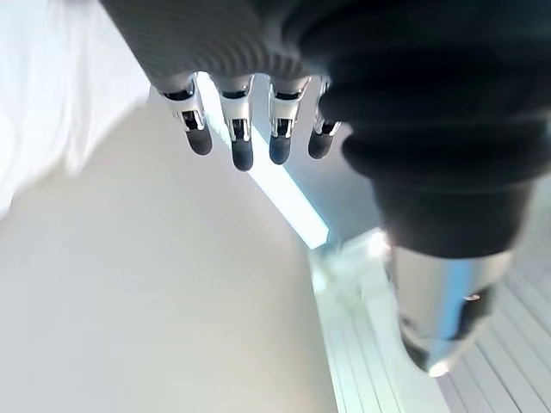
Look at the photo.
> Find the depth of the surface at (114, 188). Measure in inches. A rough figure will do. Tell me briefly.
I'd estimate 26 in.
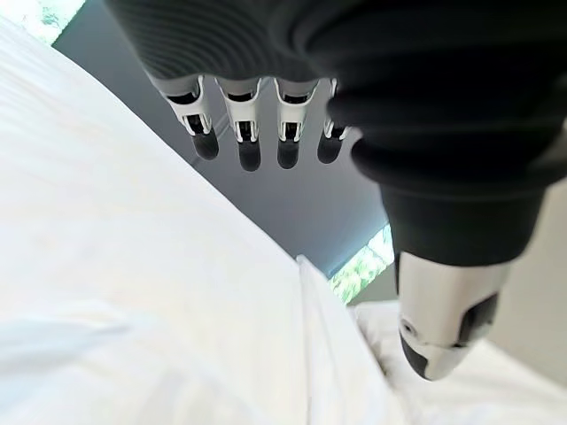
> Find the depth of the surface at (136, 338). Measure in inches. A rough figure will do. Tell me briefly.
I'd estimate 9 in.
